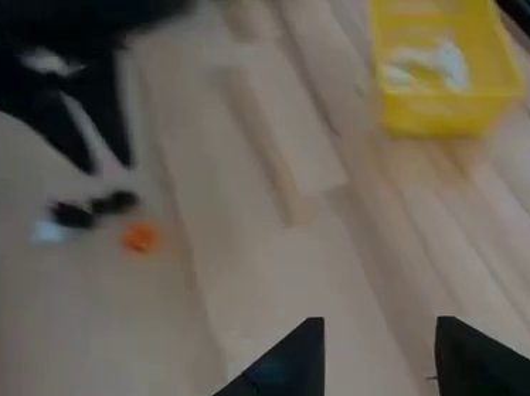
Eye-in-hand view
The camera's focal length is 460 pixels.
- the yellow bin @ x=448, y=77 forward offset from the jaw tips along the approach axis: 36 centimeters
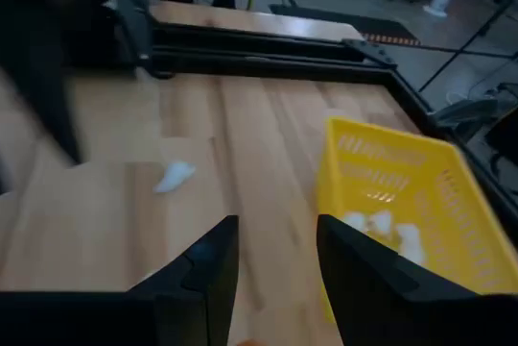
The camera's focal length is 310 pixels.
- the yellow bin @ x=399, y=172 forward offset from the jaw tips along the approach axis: 16 centimeters
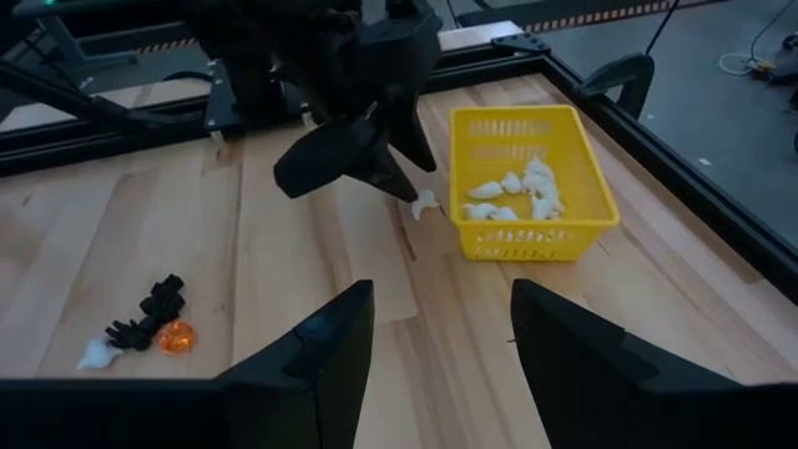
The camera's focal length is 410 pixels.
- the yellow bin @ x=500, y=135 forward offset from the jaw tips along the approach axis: 30 centimeters
